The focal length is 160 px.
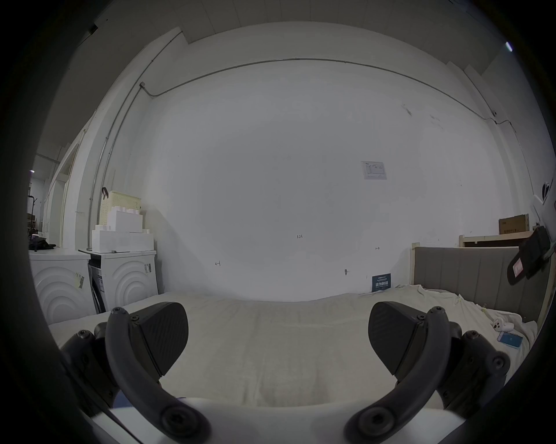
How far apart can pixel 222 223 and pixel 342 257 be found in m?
0.95

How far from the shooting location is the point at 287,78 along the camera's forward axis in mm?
1376

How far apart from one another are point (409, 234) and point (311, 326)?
109.4 cm

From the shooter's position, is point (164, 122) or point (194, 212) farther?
point (164, 122)

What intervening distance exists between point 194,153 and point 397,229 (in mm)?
1921

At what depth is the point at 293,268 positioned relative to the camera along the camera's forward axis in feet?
3.79

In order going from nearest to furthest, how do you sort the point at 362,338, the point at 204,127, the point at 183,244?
the point at 362,338
the point at 183,244
the point at 204,127

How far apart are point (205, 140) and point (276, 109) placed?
2.436 feet

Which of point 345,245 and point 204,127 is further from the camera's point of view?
point 204,127

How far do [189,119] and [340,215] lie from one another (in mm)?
1831

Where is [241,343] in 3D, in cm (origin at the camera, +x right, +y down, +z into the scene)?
(-14.9, 49.5, 53.8)

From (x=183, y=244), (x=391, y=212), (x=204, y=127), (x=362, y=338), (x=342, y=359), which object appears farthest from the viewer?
(x=204, y=127)

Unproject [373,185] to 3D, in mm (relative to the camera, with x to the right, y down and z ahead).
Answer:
(770, -300, 1164)

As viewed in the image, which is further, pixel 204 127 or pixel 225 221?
pixel 204 127

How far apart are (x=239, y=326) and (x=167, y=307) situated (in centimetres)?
79.1

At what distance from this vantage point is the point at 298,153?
1.25 metres

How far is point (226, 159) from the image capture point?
130.1 centimetres

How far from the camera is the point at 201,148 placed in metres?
1.34

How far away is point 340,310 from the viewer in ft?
2.65

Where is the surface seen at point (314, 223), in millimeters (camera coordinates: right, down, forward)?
(262, 10, 1178)

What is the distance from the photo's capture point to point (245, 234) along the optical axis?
1217mm

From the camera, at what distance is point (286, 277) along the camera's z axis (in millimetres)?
1151

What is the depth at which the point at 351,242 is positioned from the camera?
113.8 cm
